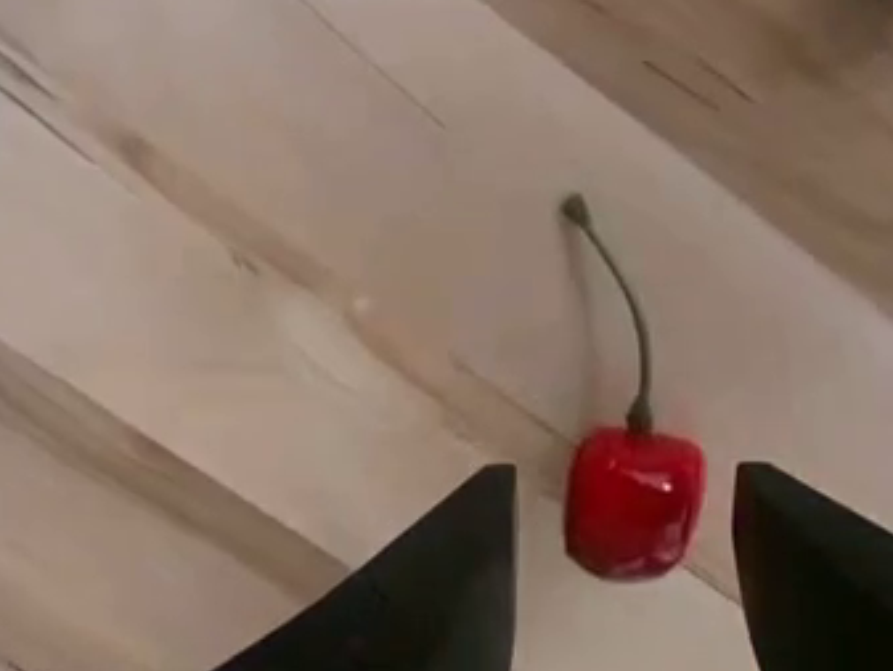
### What is the separation between the fingertips and the small red cherry at (634, 478)? Reply in plain English.
Distance from the fingertips to the small red cherry at (634, 478): 1.1 centimetres.

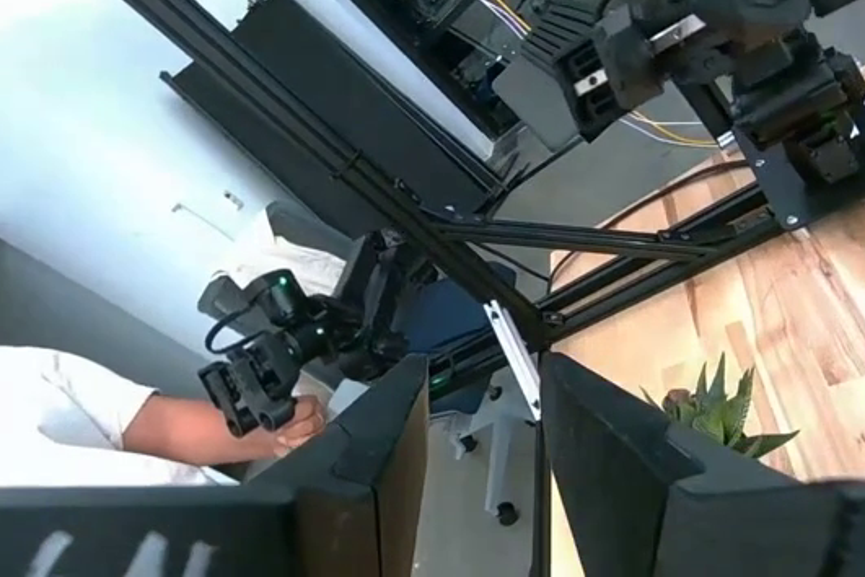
### What is the separation between the fingertips and the succulent? Tell me briefly.
Distance from the fingertips to the succulent: 31.4 centimetres.

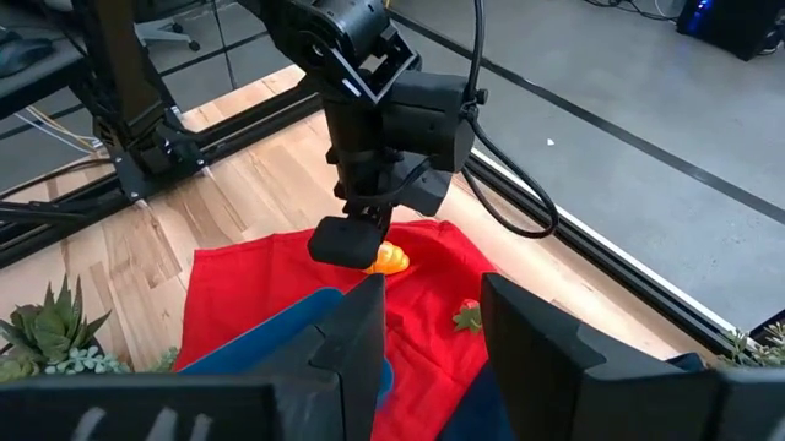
### What is the separation between the fingertips and the red cloth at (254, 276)? Tell me briefly.
Distance from the fingertips to the red cloth: 45.0 centimetres.

